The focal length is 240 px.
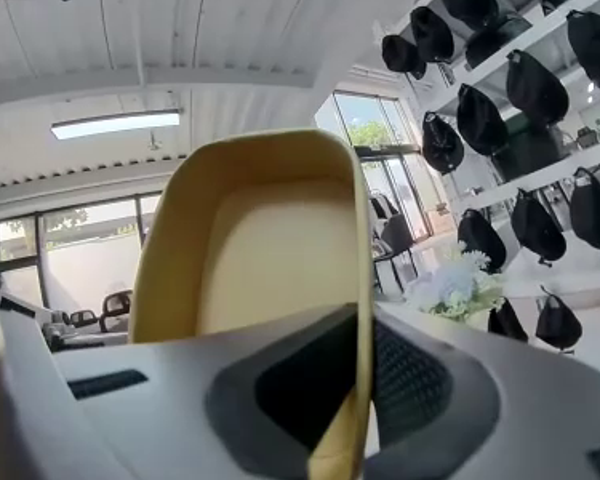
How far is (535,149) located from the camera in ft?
1.83

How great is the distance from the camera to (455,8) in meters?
0.46

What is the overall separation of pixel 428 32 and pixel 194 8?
66.65 inches

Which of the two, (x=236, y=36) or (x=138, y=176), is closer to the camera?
(x=236, y=36)

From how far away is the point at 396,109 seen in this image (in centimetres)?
567.1

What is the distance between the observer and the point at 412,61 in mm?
702

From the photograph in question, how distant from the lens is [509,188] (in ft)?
1.92

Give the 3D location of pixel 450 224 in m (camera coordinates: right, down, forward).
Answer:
(3.421, -0.238, 4.866)

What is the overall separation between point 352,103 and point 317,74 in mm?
3603

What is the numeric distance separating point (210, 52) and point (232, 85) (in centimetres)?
36.6

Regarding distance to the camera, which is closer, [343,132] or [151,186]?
[151,186]

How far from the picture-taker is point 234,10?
1.34m

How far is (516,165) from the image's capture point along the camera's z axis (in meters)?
0.64

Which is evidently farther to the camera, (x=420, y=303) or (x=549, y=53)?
(x=549, y=53)

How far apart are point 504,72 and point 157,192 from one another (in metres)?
4.19

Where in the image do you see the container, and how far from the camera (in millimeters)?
(252, 242), 171 millimeters

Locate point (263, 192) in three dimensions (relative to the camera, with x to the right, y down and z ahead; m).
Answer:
(-0.027, -0.033, 0.174)

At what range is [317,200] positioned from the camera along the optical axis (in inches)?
6.17
